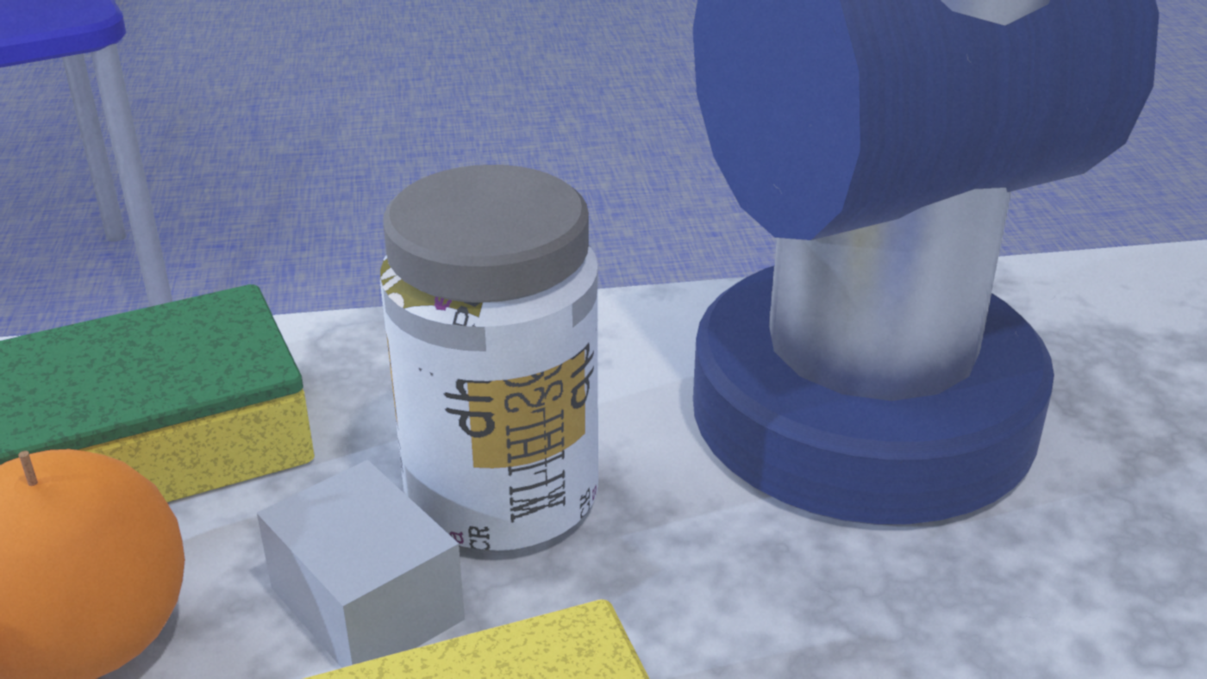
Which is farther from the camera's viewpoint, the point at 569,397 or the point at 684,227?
the point at 684,227

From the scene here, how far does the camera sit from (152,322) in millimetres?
462

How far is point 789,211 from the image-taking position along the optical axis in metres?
0.387

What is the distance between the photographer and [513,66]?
2469 millimetres

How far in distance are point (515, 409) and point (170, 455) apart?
0.126 m

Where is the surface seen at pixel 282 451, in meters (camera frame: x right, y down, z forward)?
(-0.110, 0.039, 0.445)

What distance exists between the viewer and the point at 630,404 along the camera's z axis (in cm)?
48.3

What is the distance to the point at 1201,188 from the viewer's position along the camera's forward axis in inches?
81.11

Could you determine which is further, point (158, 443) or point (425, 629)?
point (158, 443)

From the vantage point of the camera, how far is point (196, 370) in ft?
1.435

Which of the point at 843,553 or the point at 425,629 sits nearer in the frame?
the point at 425,629

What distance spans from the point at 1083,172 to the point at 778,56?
4.49 inches

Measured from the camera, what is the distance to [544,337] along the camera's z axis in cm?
37.1

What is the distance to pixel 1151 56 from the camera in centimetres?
37.7

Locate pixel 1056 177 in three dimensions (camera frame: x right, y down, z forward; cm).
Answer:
(14.2, -5.1, 40.7)

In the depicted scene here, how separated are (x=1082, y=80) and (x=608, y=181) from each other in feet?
5.656

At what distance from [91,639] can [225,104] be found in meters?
2.111
